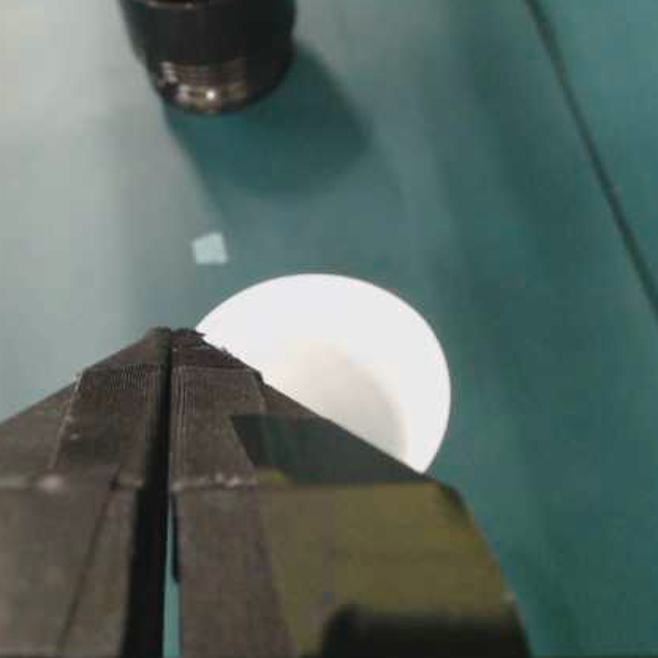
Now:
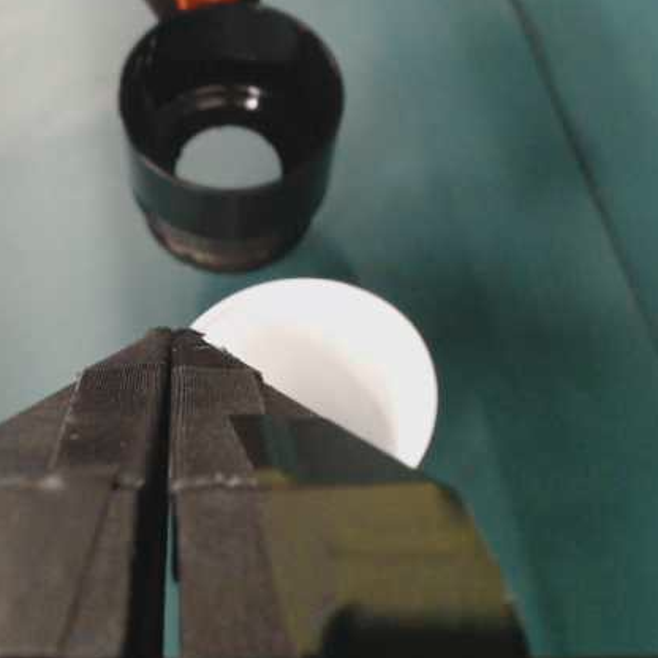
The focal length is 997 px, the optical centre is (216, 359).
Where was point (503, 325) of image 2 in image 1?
[516, 323]
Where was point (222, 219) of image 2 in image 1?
moved
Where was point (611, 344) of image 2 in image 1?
[624, 344]
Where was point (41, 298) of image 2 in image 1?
[51, 291]
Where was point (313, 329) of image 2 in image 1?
[326, 326]
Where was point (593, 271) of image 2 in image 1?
[607, 270]
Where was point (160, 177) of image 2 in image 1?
moved
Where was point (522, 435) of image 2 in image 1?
[534, 435]
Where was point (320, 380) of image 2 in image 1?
[332, 377]
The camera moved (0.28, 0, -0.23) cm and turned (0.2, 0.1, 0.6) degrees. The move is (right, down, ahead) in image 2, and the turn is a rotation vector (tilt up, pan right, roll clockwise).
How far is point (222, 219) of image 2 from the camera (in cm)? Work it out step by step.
In image 1: it moved, so can't triangulate
Depth by eye ≈ 31.0 cm
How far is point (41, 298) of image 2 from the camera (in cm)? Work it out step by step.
In image 1: (51, 291)
Lens distortion: small
With the camera's turn undone = (51, 291) rotated by (-0.2, -0.1, -0.6) degrees = (49, 296)
Shift in x = 49 - 41 = 8 px, too small to triangulate
Depth by eye ≈ 39.5 cm
